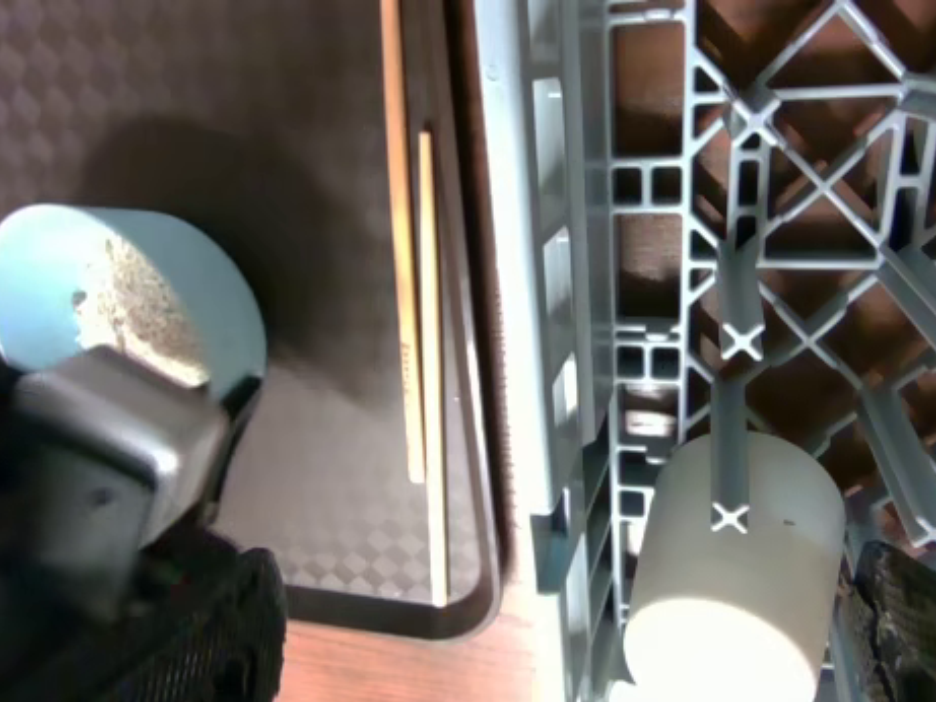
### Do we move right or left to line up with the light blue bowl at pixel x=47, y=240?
That's left.

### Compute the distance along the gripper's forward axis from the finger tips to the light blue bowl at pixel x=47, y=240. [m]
Looks like 0.199 m.

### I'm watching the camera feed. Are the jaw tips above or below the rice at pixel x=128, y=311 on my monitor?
The jaw tips appear below the rice at pixel x=128, y=311 in the picture.

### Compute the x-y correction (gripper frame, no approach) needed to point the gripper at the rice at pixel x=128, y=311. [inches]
Shift 7.6 in left and 1.2 in down.

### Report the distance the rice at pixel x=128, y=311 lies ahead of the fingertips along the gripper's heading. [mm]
Estimated 206 mm.

